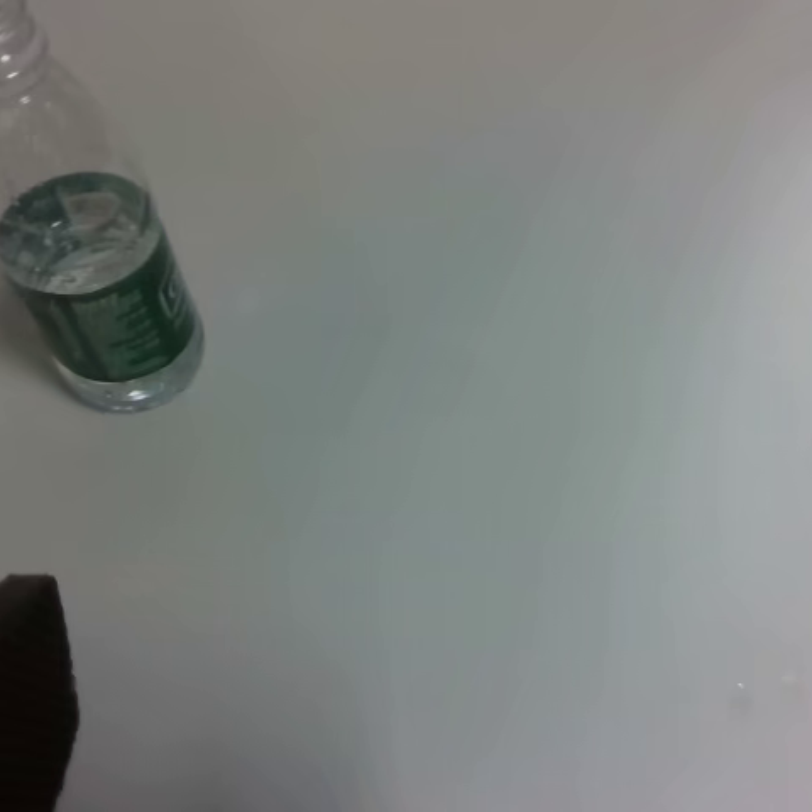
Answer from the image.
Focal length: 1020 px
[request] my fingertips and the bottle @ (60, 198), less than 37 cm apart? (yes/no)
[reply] Yes.
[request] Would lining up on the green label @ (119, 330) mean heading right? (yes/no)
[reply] No.
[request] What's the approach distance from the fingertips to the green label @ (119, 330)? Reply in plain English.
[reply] 24.8 cm in the pointing direction.
